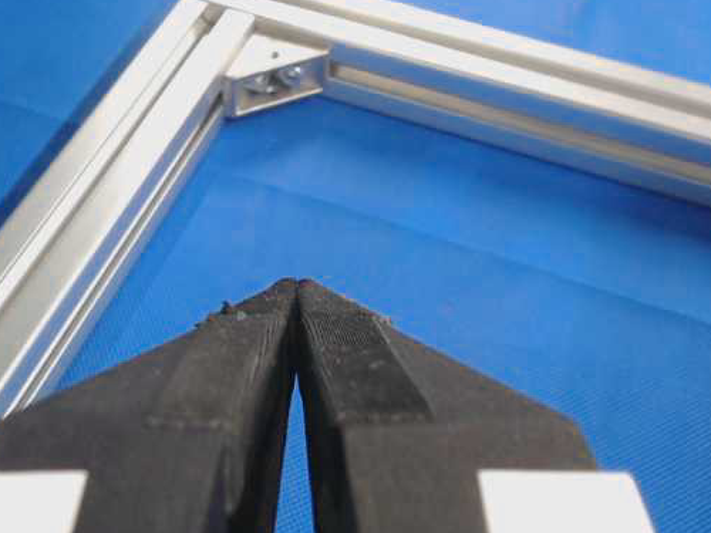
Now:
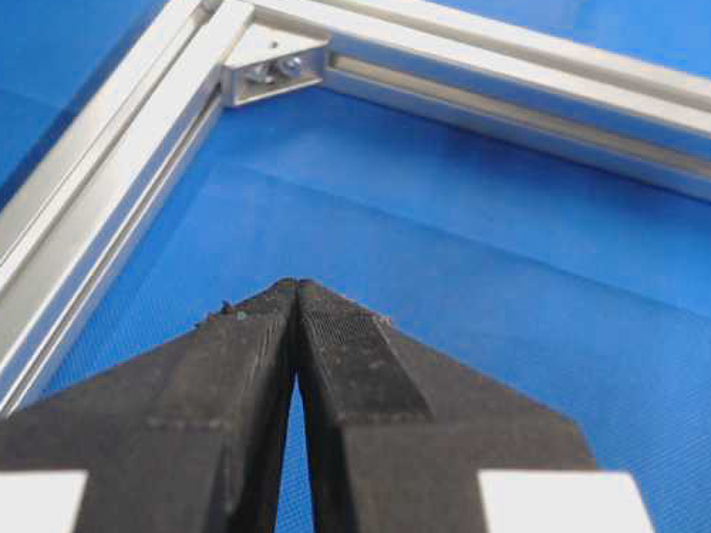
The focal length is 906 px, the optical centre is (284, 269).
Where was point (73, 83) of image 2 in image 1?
[75, 94]
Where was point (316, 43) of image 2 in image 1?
[316, 53]
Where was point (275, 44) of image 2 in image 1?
[275, 55]
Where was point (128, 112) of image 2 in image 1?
[130, 124]
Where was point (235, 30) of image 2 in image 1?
[235, 41]
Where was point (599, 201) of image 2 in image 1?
[600, 208]
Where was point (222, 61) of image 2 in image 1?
[223, 72]
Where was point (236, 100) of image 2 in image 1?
[237, 110]
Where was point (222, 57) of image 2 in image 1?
[223, 68]
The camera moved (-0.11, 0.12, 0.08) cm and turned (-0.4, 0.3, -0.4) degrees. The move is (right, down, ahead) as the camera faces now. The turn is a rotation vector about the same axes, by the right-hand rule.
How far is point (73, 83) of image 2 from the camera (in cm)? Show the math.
Same point in image 1: (75, 94)
Lens distortion: small
Corrected for the turn = (75, 94) rotated by (0.4, -0.3, 0.4) degrees = (71, 86)
Disparity in y = 86 - 83 = 3 px, too small to triangulate
Depth by eye ≈ 31.1 cm
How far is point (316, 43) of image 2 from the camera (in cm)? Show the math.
Same point in image 1: (316, 53)
Lens distortion: small
Corrected for the turn = (316, 53) rotated by (0.4, -0.3, 0.4) degrees = (313, 47)
Disparity in y = 47 - 43 = 4 px, too small to triangulate
Depth by eye ≈ 29.4 cm
